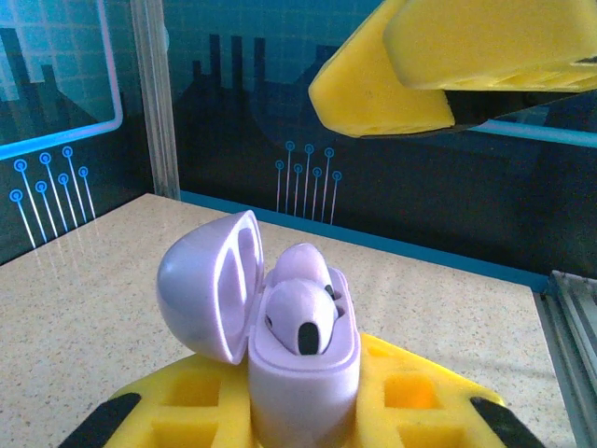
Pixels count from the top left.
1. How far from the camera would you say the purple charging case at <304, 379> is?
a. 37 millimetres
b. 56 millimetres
b.
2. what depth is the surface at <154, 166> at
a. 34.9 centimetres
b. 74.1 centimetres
b.
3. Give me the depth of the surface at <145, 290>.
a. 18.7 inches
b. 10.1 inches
a.
